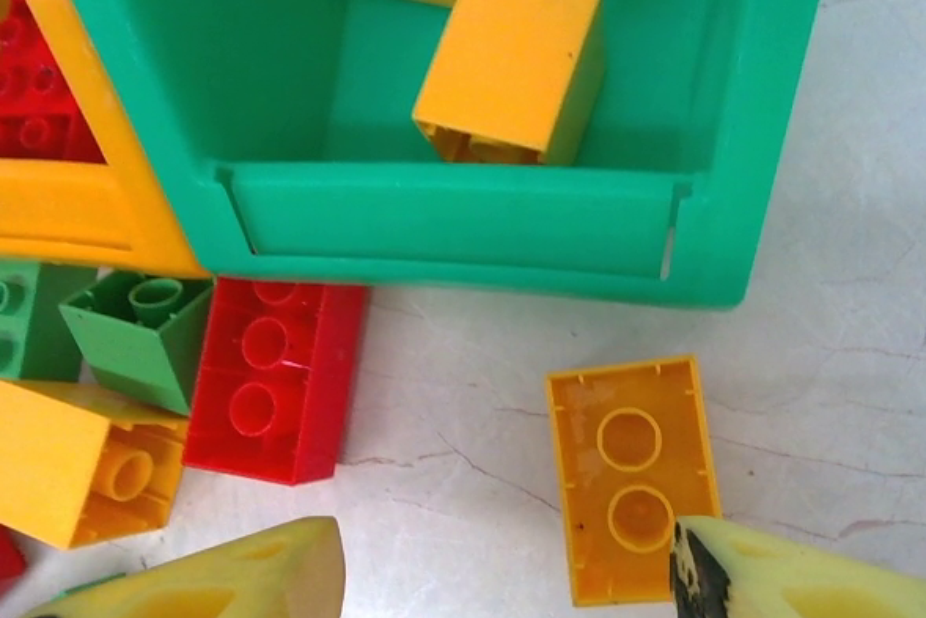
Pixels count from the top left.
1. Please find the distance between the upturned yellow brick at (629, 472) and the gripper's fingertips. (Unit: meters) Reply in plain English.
The upturned yellow brick at (629, 472) sits 0.04 m from the gripper's fingertips.
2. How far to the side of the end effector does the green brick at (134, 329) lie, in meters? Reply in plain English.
The arm's lateral step to align the jaws with the green brick at (134, 329) is 0.09 m left.
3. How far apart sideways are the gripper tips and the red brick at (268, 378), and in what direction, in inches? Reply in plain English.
The side-to-side move that centers the gripper on the red brick at (268, 378) is 2 in left.
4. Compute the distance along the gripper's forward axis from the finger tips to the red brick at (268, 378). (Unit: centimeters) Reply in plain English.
Only counting the approach direction, the red brick at (268, 378) is forward of the fingertip plane by 6 cm.
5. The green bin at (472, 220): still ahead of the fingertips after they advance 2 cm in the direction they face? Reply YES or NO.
YES
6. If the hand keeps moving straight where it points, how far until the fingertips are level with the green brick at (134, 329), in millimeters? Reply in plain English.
The forward distance from the fingertips along the tool axis to the green brick at (134, 329) is 63 mm.
